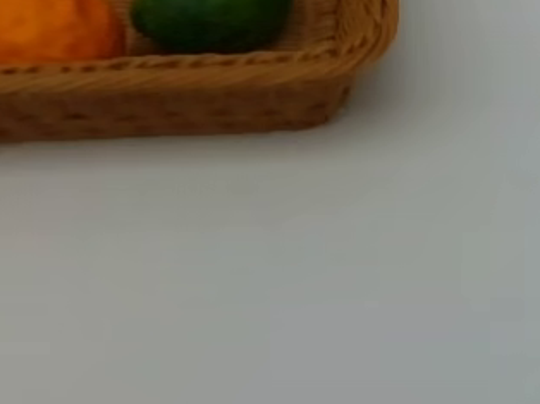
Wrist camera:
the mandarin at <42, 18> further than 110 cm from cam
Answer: nope
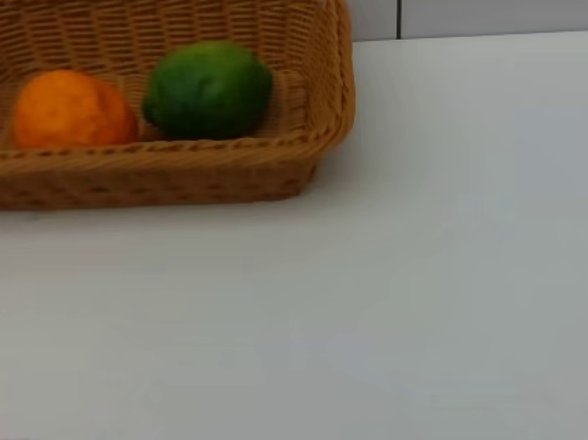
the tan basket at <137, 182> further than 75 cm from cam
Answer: nope
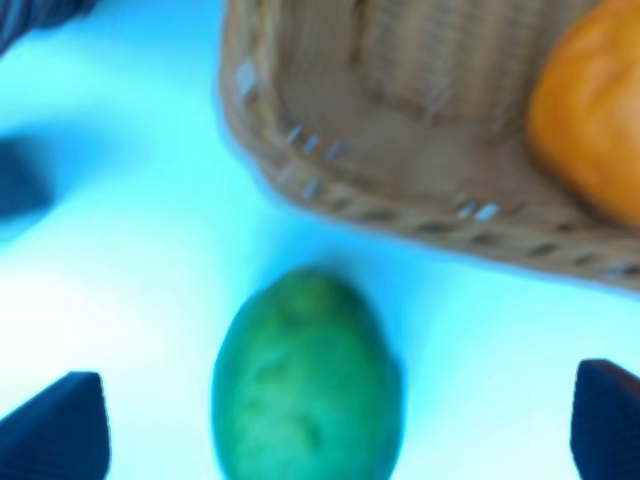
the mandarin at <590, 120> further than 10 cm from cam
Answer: yep
